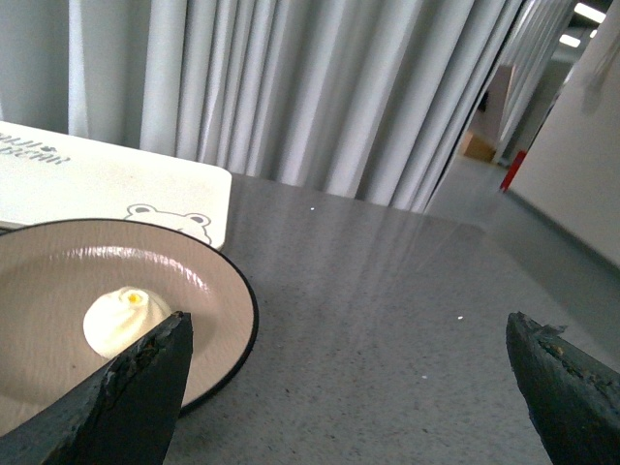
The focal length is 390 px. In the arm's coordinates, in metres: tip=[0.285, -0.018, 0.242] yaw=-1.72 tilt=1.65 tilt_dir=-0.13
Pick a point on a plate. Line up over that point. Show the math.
Plate: pixel (59, 265)
Spot straight below the gripper: below the picture
Offset right in the picture ≈ -0.192 m
Offset up in the picture ≈ 0.192 m
Picture right, in the arm's axes = (cos(yaw), sin(yaw)) = (cos(-1.72), sin(-1.72)) = (-0.149, -0.989)
Picture up, in the arm's axes = (-sin(yaw), cos(yaw)) = (0.989, -0.149)
Move = offset right · picture right + offset up · picture up = -0.192 · (-0.149, -0.989) + 0.192 · (0.989, -0.149) = (0.218, 0.161) m
Target = tip + move = (0.285, -0.018) + (0.218, 0.161) = (0.503, 0.143) m
Length of the move = √(0.218² + 0.161²) = 0.271 m
Already lined up (within 0.02 m)? 0.271 ≥ 0.02, so no
